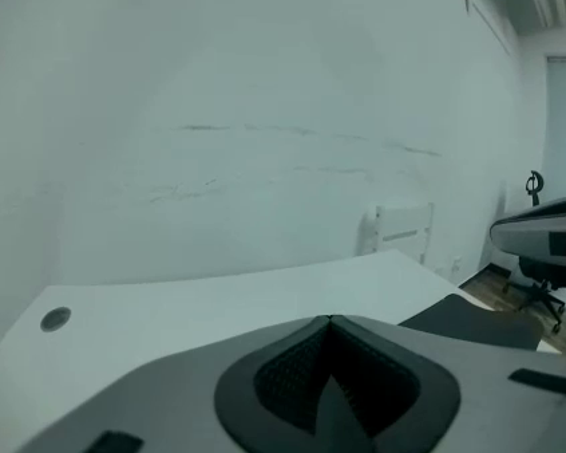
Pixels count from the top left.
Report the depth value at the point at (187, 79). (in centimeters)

The camera is 39.3 cm from the point at (187, 79).

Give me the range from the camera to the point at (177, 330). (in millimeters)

The depth is 280 mm.

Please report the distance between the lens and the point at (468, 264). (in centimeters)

Roughly 122.4 cm.

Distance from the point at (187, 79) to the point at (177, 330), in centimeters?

Around 49.9 cm, point to point.

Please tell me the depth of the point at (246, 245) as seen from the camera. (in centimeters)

Looks like 56.7 cm.

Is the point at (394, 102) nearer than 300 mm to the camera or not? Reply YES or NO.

NO.

